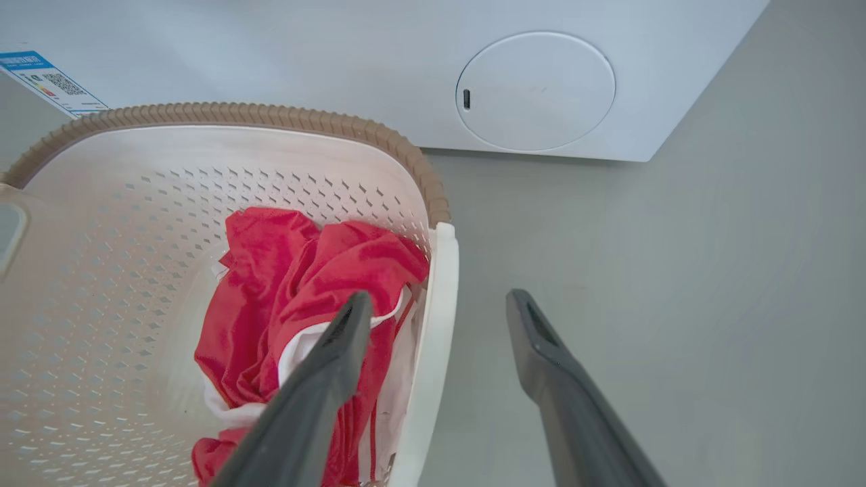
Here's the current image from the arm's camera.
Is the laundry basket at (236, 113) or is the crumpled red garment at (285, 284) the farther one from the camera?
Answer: the crumpled red garment
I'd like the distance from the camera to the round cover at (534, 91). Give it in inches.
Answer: about 9.0 inches
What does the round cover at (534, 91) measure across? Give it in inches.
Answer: about 4.2 inches
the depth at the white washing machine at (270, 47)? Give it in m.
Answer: about 0.228 metres
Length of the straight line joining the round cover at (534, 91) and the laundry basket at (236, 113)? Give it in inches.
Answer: about 7.5 inches
